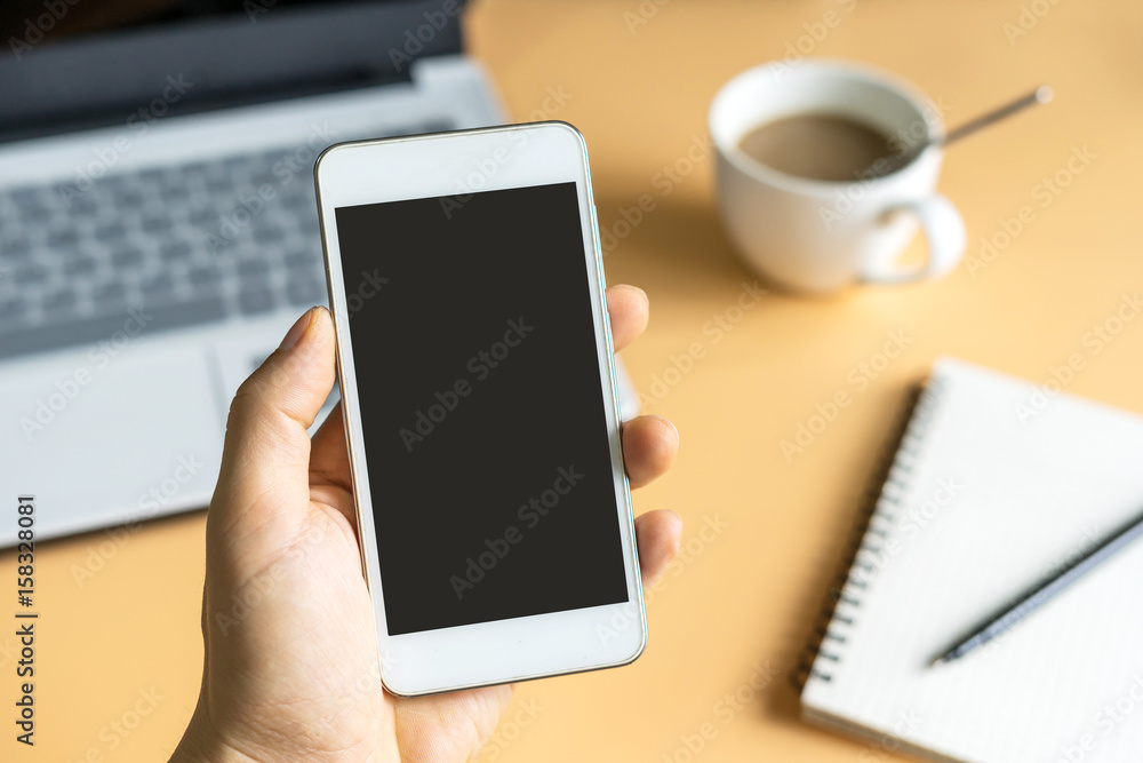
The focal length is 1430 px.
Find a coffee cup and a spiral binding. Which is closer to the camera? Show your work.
Coffee cup: at (832, 174), depth ≈ 52.3 cm
Spiral binding: at (869, 534), depth ≈ 46.2 cm
Depths: 46.2 < 52.3
Closer: spiral binding
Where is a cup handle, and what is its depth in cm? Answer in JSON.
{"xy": [936, 237], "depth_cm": 49.7}
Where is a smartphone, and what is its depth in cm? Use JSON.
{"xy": [479, 406], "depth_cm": 43.2}
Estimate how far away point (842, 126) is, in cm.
54.0
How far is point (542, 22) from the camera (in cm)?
66.2
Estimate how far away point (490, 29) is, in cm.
65.8
